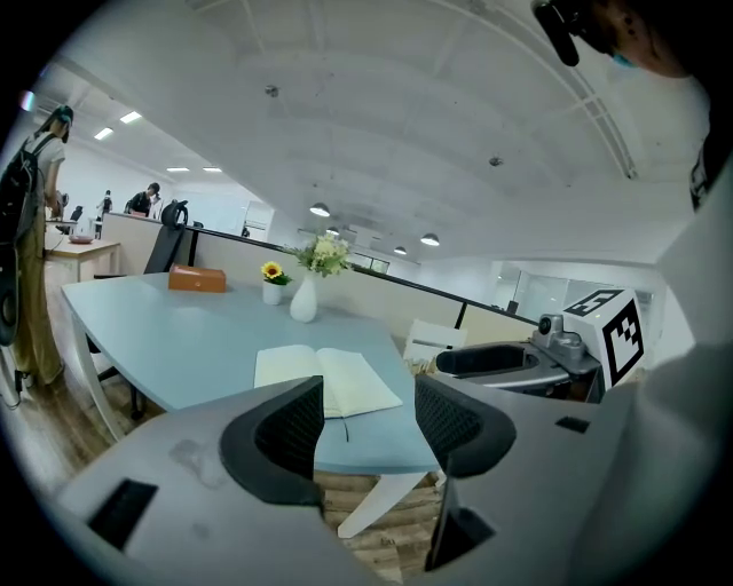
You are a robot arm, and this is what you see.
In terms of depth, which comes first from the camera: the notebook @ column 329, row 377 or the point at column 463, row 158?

the notebook @ column 329, row 377

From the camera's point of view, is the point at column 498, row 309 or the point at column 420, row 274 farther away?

the point at column 420, row 274

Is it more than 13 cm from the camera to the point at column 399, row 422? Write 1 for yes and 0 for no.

1

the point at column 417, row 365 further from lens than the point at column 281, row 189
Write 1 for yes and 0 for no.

0

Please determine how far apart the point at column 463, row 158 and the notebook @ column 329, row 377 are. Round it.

397 cm

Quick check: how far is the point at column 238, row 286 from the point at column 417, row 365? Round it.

104 cm

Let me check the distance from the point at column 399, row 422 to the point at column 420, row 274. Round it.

582 cm

